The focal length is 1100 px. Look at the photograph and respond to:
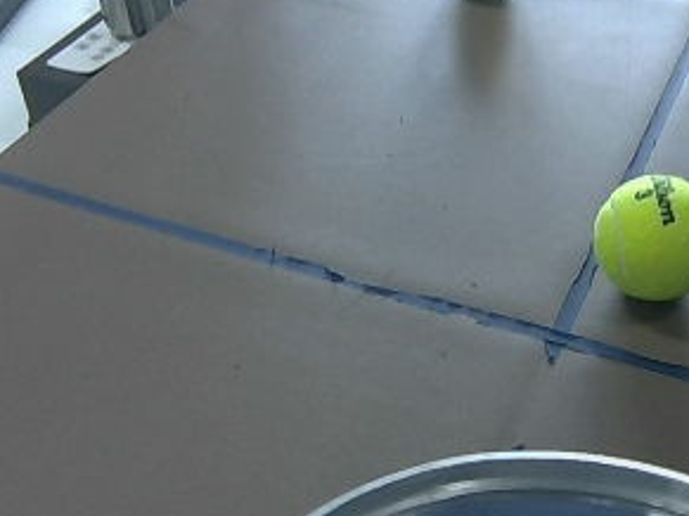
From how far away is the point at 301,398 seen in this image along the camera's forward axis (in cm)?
57.7

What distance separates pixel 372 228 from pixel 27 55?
528 mm

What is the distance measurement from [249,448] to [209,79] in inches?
13.70

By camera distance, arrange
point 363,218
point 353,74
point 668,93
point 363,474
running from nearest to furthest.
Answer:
point 363,474 < point 363,218 < point 668,93 < point 353,74

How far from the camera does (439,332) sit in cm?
60.2

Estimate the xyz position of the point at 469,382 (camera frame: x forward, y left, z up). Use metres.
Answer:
(0.573, -0.065, -0.064)

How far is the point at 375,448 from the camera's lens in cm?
54.7

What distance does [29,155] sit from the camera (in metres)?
0.759

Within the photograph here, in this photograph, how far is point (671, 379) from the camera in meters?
0.561

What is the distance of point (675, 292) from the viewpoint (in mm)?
588

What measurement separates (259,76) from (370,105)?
0.303 ft

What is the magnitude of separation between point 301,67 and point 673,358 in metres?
0.378

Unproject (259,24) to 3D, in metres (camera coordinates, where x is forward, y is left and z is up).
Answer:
(0.871, 0.067, 0.184)

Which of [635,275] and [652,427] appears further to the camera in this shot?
[635,275]

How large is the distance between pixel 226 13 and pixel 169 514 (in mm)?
479

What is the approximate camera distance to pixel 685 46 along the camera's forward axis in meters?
0.804

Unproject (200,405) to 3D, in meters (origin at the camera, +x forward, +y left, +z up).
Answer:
(0.579, 0.072, -0.075)

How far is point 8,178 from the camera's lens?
2.432 ft

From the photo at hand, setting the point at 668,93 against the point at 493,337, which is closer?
the point at 493,337

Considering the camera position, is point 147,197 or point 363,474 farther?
point 147,197

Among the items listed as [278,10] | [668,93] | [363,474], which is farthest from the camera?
[278,10]

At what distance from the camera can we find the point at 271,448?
55.3 centimetres

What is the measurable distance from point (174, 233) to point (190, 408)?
14.4cm
